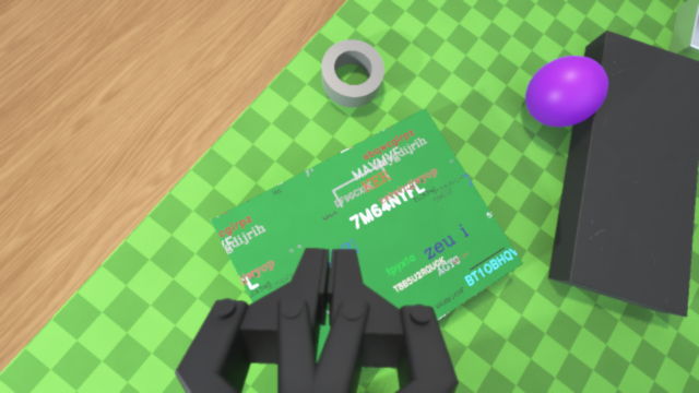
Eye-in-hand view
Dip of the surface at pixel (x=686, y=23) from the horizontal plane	90 deg
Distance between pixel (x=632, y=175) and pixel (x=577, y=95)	8.9 cm
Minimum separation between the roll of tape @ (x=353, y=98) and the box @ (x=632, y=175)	18.3 cm
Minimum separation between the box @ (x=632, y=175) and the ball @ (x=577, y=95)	0.5 cm
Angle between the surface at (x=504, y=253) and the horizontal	0 deg
